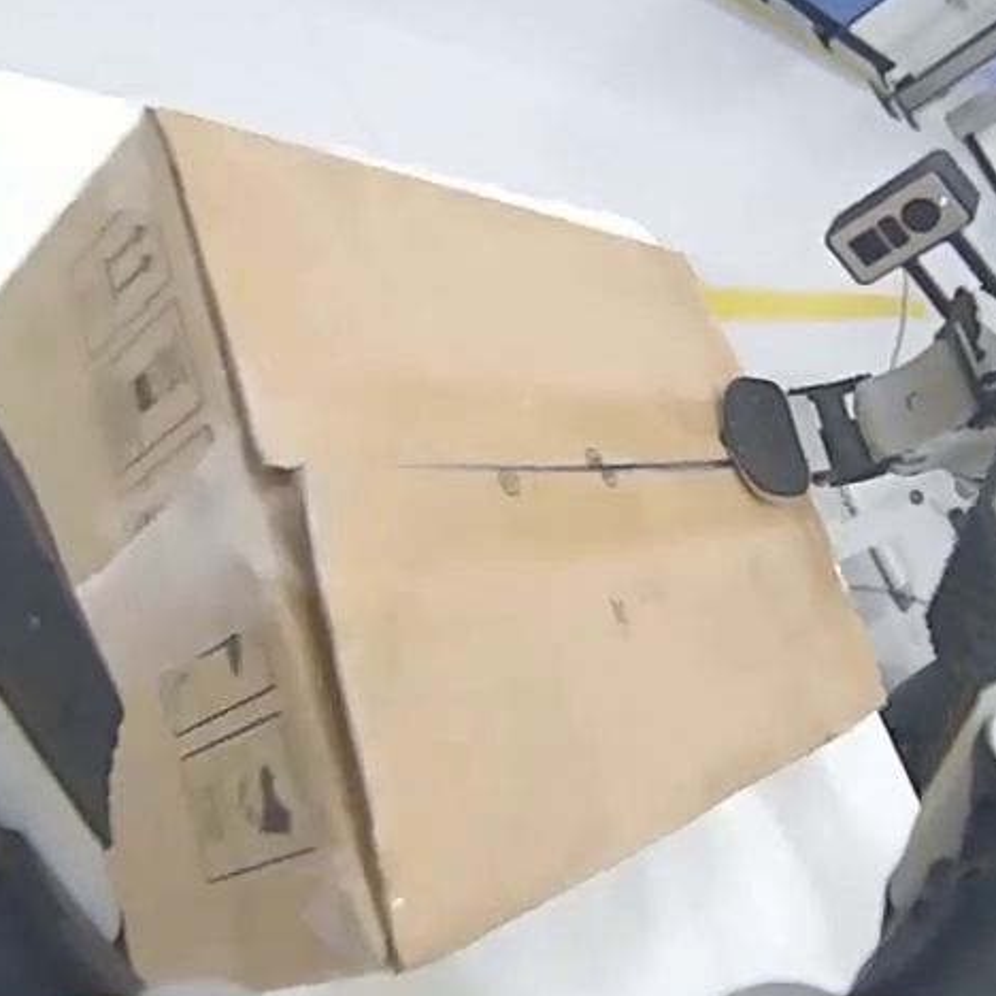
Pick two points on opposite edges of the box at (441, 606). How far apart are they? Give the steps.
Actual size ≈ 23.4 cm
Opposite edges: (300, 149), (533, 905)
Size in pixels = sqrt((533 - 300)^2 + (905 - 149)^2) = 791 px
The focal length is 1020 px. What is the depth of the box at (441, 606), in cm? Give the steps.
Depth = focal length * actual size / size in pixels = 1020 * 23.4 / 791 = 30.2 cm
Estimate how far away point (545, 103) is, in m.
2.47
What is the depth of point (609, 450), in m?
0.38
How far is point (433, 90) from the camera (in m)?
2.11
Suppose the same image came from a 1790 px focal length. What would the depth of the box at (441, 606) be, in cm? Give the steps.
Depth = focal length * actual size / size in pixels = 1790 * 23.4 / 791 = 53.0 cm
